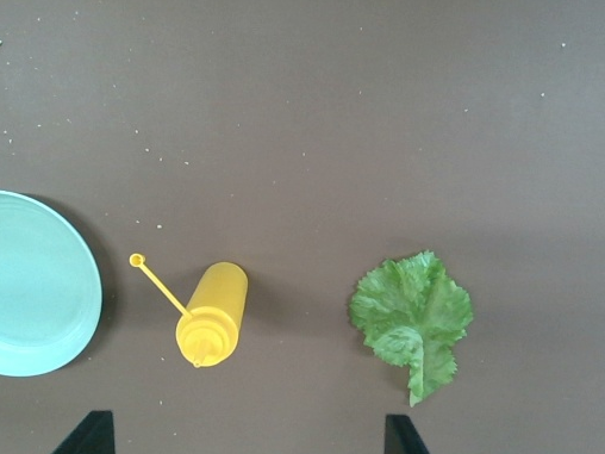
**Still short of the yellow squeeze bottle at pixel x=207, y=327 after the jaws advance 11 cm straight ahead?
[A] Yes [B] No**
A

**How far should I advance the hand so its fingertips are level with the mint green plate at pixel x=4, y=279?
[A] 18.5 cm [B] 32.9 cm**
B

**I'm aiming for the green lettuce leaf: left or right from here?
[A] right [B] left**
A

